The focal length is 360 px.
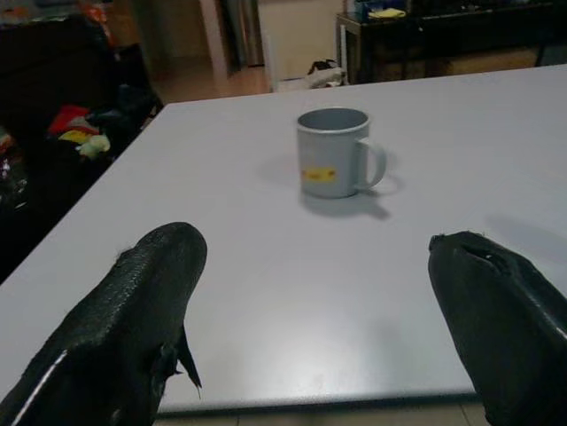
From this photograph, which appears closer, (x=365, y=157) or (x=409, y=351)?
(x=409, y=351)

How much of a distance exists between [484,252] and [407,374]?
16.6 cm

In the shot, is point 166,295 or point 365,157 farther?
point 365,157

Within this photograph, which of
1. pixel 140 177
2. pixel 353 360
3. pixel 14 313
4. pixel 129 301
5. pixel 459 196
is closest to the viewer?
pixel 129 301

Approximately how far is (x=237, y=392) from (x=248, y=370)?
0.049 feet

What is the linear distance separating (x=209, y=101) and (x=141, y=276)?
0.747 meters

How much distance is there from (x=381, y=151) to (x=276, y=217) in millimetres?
120

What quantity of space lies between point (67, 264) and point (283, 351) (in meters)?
0.234

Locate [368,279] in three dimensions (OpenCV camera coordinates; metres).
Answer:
(0.065, 0.053, 0.285)

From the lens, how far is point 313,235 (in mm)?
337

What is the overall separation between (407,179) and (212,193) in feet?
0.731

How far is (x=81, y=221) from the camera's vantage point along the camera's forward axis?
40.5 centimetres

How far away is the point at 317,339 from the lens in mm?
244

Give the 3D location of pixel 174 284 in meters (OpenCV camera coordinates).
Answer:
(-0.025, 0.016, 0.080)

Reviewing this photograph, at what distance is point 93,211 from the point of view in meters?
0.420

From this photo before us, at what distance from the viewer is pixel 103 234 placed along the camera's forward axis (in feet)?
1.241

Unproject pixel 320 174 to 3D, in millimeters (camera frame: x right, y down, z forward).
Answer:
(34, -38, 366)

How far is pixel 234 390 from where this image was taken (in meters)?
0.220

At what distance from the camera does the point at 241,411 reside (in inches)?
8.23

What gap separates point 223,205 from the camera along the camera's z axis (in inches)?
15.56

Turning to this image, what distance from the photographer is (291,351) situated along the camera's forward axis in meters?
0.238

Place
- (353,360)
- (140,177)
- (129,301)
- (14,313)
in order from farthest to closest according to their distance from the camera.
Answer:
(140,177) > (14,313) > (353,360) > (129,301)

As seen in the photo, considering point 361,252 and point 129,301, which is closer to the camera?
point 129,301
